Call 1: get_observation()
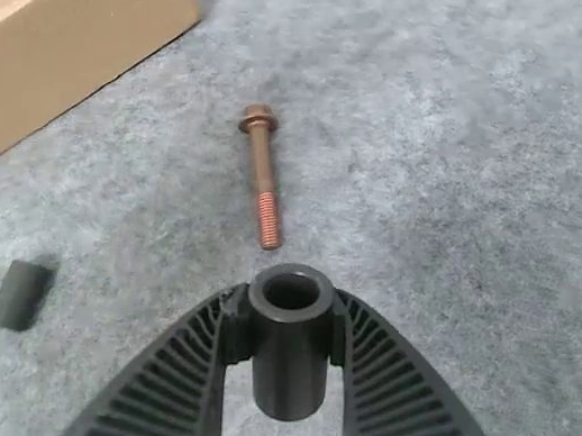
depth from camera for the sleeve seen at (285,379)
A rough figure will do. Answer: That's 12 cm.
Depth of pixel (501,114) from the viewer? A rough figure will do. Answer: Roughly 24 cm from the viewpoint.
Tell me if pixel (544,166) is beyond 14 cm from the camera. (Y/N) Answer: Y
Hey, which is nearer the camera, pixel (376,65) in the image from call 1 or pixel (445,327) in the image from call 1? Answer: Pixel (445,327) in the image from call 1 is closest.
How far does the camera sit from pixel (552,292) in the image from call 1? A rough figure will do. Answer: Around 20 cm.
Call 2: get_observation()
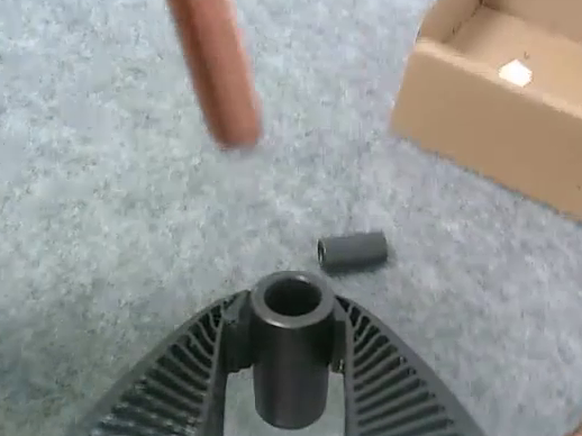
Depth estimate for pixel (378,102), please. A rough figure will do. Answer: It's 33 cm away.
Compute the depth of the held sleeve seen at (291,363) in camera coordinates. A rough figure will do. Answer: Its depth is about 12 cm.
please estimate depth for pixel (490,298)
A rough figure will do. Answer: 26 cm or so.
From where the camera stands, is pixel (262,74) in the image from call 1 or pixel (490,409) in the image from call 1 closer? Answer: It's pixel (490,409) in the image from call 1.
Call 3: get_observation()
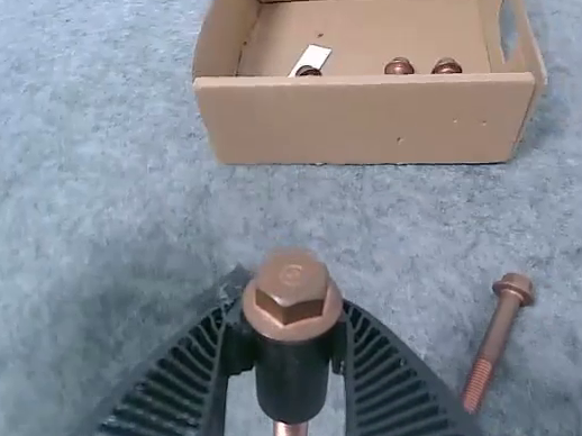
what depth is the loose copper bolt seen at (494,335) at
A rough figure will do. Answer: 24 cm, roughly.
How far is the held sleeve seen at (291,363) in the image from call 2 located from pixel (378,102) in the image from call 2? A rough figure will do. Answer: 25 cm or so.
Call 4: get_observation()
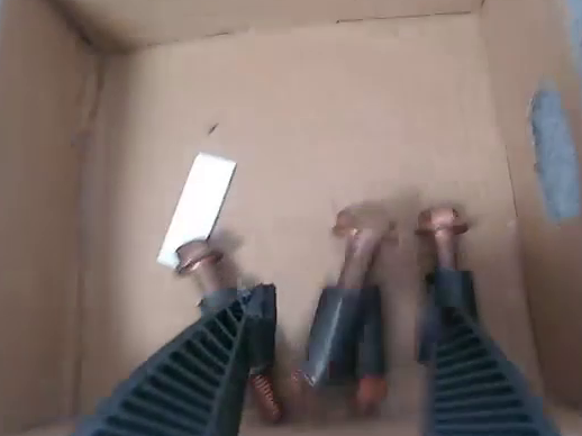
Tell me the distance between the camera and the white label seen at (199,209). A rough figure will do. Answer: Estimated at 22 cm.
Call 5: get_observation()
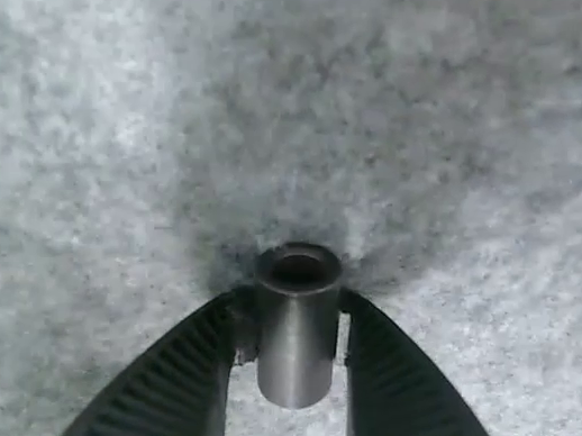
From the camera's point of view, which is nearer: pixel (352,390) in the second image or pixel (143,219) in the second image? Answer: Pixel (352,390) in the second image is the nearer one.
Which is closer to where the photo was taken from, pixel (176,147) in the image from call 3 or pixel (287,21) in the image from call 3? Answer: Pixel (176,147) in the image from call 3, I think.
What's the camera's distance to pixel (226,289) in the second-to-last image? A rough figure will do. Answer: Depth: 21 cm.
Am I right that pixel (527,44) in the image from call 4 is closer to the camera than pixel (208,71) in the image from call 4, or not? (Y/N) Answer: Y
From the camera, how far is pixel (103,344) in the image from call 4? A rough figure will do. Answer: Somewhere near 21 cm.
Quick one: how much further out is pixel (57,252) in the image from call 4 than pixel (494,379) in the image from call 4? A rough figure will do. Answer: About 11 cm.
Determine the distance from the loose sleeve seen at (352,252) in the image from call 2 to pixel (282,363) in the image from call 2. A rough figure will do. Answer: I get 14 cm.
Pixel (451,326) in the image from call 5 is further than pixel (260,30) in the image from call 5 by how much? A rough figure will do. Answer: by 4 cm
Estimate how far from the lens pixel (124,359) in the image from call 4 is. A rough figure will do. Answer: 21 cm, roughly.
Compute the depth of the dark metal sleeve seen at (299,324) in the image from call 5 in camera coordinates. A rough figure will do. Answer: About 11 cm.
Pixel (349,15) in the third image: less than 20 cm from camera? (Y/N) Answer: N
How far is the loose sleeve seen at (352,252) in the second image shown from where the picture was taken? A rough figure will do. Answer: 25 cm.
